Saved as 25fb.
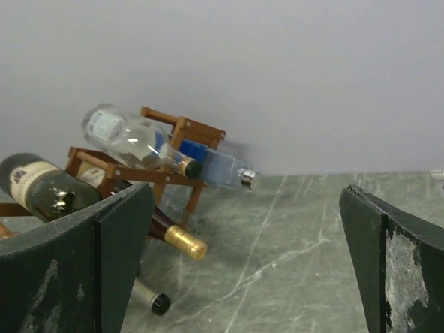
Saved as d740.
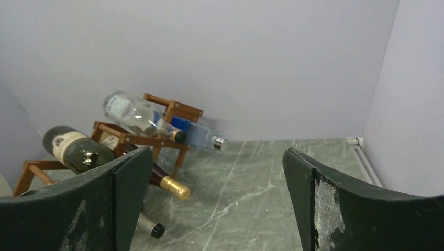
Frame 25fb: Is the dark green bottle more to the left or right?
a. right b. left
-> b. left
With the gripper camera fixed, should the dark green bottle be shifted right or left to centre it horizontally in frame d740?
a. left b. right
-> b. right
